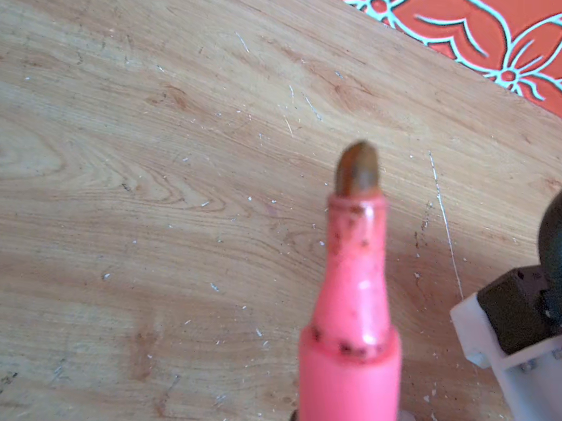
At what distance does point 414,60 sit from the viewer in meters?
0.45

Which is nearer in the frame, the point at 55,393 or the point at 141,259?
the point at 55,393

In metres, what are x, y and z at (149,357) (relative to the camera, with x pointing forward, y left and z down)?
(0.217, 0.072, 0.078)

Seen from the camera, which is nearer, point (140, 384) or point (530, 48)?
point (140, 384)

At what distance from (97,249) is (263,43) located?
0.796 ft

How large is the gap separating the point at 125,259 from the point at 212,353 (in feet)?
0.25

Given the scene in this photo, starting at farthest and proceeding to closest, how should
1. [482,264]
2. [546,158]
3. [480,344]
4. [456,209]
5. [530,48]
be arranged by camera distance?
[530,48], [546,158], [456,209], [482,264], [480,344]

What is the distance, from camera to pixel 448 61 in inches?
19.04

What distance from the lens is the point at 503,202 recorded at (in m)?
0.38

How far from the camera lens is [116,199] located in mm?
255

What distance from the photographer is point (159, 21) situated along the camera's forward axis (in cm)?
34.4

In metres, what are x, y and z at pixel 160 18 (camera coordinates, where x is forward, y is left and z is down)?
(0.346, 0.103, -0.159)

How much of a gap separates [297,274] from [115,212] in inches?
4.93

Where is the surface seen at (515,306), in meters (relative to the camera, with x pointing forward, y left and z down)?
(0.150, -0.106, 0.041)

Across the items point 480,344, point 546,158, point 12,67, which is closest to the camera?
point 480,344

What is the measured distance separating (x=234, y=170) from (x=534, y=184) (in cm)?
37.2

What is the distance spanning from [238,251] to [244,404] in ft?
0.30

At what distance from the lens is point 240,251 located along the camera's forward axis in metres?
0.26

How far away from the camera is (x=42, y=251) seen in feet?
0.75

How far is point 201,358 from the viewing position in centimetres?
22.3

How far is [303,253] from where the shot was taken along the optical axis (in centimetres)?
27.5

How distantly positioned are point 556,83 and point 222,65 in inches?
20.50

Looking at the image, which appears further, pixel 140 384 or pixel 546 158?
pixel 546 158
